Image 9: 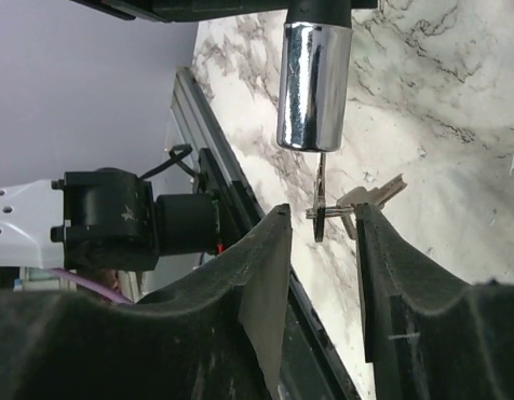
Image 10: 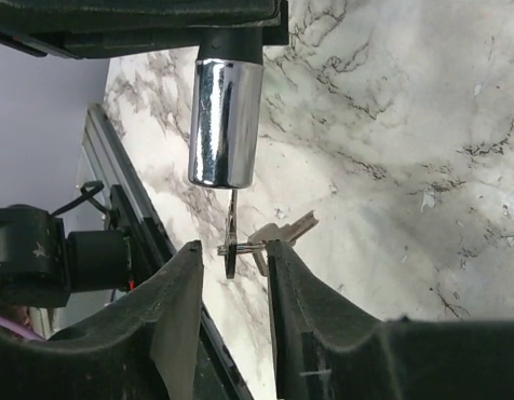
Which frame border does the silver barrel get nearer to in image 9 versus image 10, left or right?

right

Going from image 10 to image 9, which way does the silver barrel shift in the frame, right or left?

right

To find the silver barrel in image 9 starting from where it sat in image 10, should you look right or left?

right

